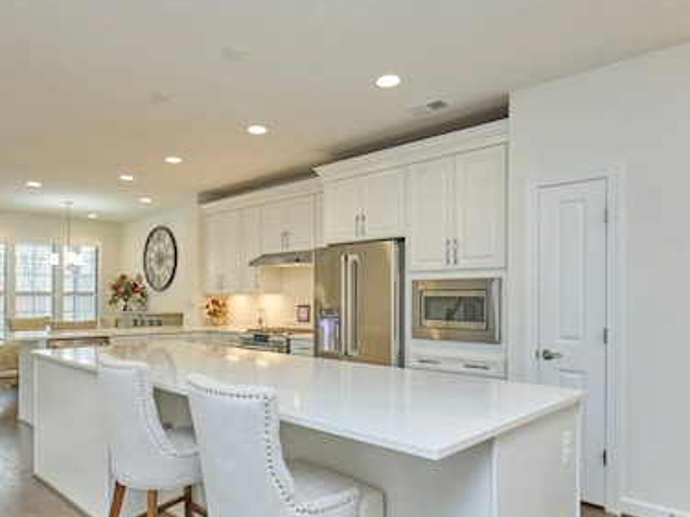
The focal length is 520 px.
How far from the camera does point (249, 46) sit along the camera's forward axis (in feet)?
9.50

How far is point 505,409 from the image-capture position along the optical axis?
5.72 feet

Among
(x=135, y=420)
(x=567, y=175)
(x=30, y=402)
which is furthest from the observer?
(x=30, y=402)

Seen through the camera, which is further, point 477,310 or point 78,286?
point 78,286

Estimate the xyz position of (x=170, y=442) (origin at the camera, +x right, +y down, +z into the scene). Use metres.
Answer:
(-0.74, 0.78, 2.09)

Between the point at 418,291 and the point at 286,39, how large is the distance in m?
2.13

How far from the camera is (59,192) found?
21.3ft

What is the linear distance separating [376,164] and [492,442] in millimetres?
3206

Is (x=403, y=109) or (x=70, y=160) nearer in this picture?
(x=403, y=109)

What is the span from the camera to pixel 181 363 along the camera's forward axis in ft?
9.04

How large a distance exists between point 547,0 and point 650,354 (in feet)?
6.36

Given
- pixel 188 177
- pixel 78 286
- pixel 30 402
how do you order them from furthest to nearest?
pixel 78 286 → pixel 188 177 → pixel 30 402

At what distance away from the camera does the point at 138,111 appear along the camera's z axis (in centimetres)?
376

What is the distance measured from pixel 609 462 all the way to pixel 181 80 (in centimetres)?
343

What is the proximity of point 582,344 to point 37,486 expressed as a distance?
141 inches

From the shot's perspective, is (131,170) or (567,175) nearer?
(567,175)

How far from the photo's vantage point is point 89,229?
29.1ft

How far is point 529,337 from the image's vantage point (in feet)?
11.4

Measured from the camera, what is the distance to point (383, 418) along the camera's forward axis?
5.21 ft

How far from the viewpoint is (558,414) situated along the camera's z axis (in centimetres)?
197

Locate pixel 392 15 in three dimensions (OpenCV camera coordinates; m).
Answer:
(0.21, -1.14, 2.66)

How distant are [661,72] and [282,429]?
2.80 m

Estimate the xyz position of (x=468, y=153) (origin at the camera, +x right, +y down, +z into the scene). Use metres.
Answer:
(0.86, -0.73, 3.96)
